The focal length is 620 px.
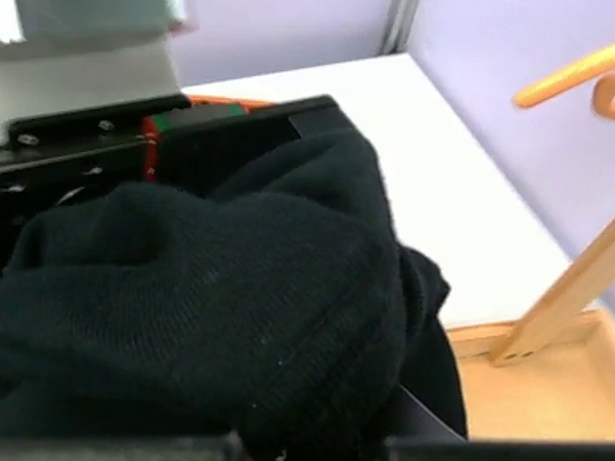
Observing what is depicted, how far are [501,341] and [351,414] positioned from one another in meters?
0.62

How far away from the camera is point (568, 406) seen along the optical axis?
663 millimetres

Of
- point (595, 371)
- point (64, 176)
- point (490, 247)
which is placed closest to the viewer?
point (64, 176)

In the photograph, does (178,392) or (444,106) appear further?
(444,106)

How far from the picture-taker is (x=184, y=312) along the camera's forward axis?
0.264 feet

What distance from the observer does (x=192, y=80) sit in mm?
947

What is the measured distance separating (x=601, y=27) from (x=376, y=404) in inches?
28.76

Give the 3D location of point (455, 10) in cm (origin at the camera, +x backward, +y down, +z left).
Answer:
(-90.4, -32.1, -21.6)

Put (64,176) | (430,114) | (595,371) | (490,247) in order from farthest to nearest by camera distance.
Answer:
(430,114)
(490,247)
(595,371)
(64,176)

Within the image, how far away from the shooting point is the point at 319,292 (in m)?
0.08

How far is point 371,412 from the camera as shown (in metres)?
0.08

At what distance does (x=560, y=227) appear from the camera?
819 millimetres

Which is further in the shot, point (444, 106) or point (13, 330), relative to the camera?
point (444, 106)

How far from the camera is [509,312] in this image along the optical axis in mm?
737

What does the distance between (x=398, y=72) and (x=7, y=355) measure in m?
0.96

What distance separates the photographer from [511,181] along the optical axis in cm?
88.2

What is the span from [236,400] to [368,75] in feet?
3.10

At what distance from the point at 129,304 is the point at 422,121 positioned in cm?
88.4

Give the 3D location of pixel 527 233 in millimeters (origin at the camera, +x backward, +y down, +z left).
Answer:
(-822, 4, -295)

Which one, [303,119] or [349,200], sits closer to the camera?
[349,200]

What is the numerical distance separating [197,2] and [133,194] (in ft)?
2.67

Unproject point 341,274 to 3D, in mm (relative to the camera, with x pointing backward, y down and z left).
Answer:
(-82, 6, -5)

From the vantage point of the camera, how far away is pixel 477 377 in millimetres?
669
